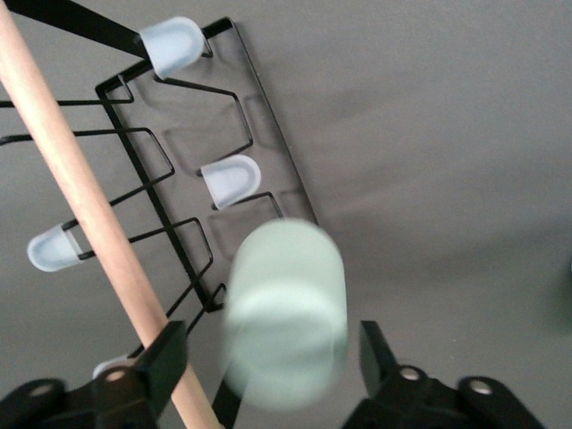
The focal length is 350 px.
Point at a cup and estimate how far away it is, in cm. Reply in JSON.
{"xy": [286, 313], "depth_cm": 15.5}
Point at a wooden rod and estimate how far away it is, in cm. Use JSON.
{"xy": [81, 188], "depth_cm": 13.6}
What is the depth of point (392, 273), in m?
0.32
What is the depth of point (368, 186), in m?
0.30
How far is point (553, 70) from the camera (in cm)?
27.3
